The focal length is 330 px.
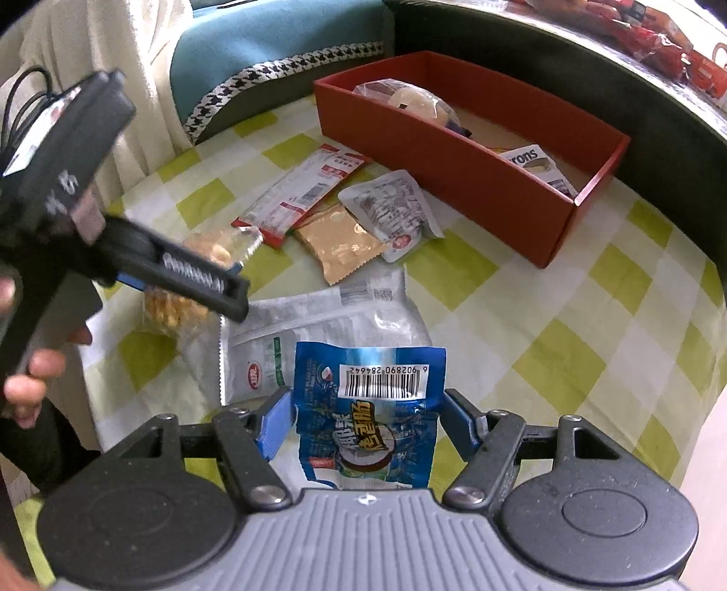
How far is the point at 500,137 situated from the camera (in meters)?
0.334

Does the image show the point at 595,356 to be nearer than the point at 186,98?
Yes

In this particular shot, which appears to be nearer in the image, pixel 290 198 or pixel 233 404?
pixel 233 404

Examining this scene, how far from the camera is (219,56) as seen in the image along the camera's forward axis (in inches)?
10.87

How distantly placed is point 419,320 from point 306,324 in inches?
2.83

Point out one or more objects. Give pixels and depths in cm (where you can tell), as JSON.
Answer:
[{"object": "blue snack packet", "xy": [368, 418], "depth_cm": 12.3}, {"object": "cracker bag", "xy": [171, 310], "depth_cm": 21.2}, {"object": "round table", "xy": [567, 318], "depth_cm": 21.8}, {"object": "red box", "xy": [477, 181], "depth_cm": 23.3}, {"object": "large white bag", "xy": [317, 336]}]

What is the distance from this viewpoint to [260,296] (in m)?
0.250

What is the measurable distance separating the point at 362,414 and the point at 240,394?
117 mm

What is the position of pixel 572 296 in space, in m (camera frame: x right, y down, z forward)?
(0.160, -0.016, 0.226)

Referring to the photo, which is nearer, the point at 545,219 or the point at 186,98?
the point at 545,219

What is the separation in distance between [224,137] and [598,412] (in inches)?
19.03

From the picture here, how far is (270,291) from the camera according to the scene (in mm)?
251

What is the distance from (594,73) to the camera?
0.230 metres

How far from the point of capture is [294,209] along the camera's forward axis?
0.901 ft

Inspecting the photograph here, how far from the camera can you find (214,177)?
326 mm

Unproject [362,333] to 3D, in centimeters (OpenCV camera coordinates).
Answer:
(-0.2, 1.0, 20.5)

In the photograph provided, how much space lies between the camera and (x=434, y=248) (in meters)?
0.256

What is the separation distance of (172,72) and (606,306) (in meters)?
0.499
